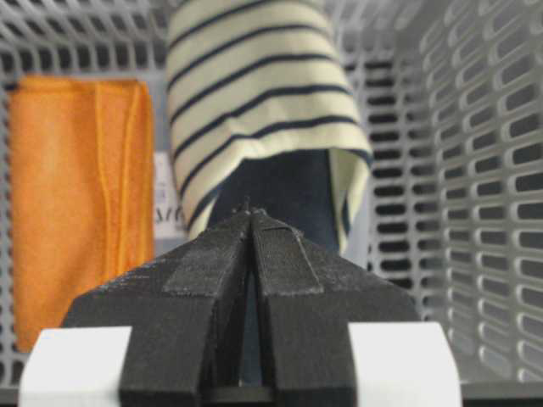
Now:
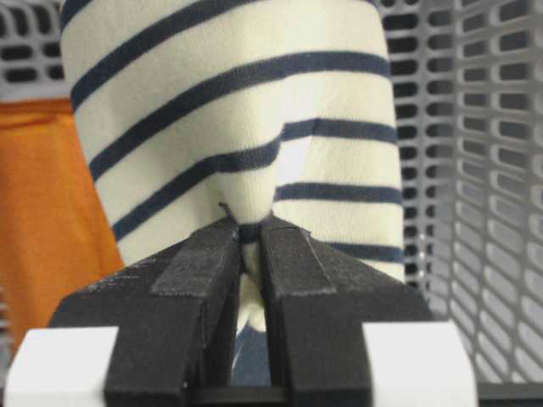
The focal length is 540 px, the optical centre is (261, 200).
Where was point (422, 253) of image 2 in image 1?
[418, 268]
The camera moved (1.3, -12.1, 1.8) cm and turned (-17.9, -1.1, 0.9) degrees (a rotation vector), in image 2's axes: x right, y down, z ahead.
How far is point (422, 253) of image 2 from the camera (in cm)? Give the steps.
Same point in image 1: (418, 268)
Lens distortion: small
Corrected for the turn = (418, 268) rotated by (17.9, 1.1, -0.9) degrees = (431, 95)
Shift in y = 95 - 253 = -158 px
Pixels from centre = 95 - 200 = -105 px
Depth = (focal length * move down - pixels from centre * move ahead) / shift = (540 * (-12.1) - (-105) * 1.8) / (-158) = (-6534 - (-189)) / (-158) = -6345 / (-158) = 40.2 cm
